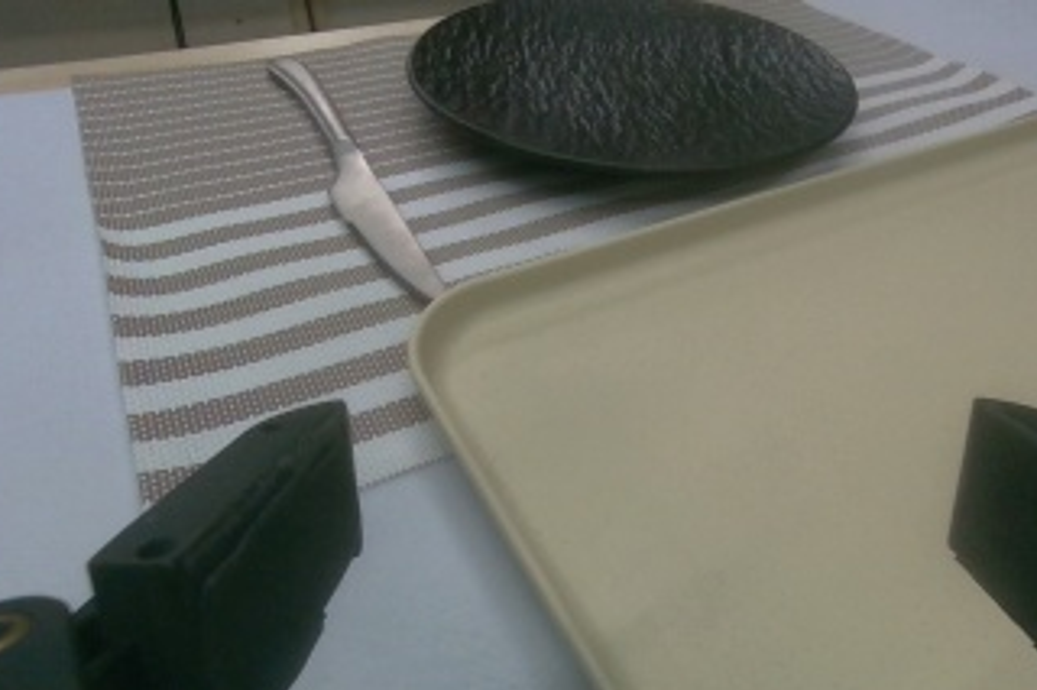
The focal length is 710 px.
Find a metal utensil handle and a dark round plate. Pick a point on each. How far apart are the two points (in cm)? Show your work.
Metal utensil handle: at (286, 72), depth ≈ 35.1 cm
Dark round plate: at (607, 85), depth ≈ 34.4 cm
Difference in the image plane ≈ 16.1 cm
Depth difference = 35.1 - 34.4 = 0.7 cm
Total distance = sqrt(difference in the image plane^2 + depth difference^2) = sqrt(16.1^2 + 0.7^2) = 16.1 cm
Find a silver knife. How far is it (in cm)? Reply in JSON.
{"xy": [361, 199], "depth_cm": 27.5}
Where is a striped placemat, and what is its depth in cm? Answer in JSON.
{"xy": [264, 319], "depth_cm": 22.3}
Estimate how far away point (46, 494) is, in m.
0.173
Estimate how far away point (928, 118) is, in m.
0.358
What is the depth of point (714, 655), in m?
0.158
